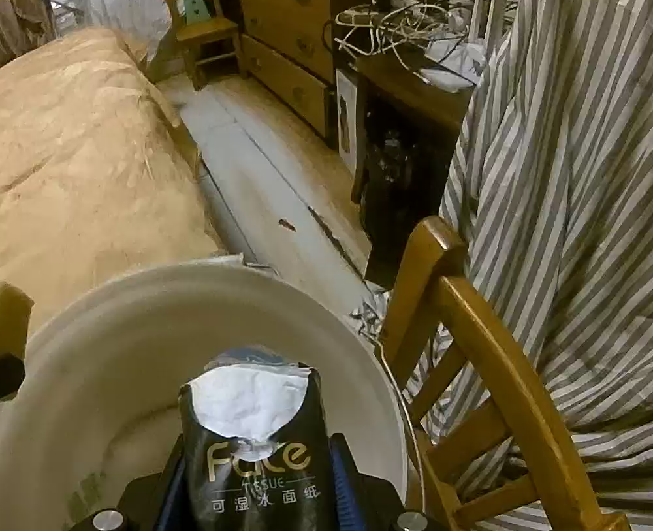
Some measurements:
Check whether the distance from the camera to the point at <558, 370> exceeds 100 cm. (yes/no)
No

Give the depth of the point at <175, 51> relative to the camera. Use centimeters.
173.5 cm

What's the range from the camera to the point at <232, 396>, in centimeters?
10.4 cm

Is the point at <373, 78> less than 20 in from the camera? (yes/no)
No

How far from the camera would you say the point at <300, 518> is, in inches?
3.3 in

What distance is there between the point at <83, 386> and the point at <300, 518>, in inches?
9.0 in

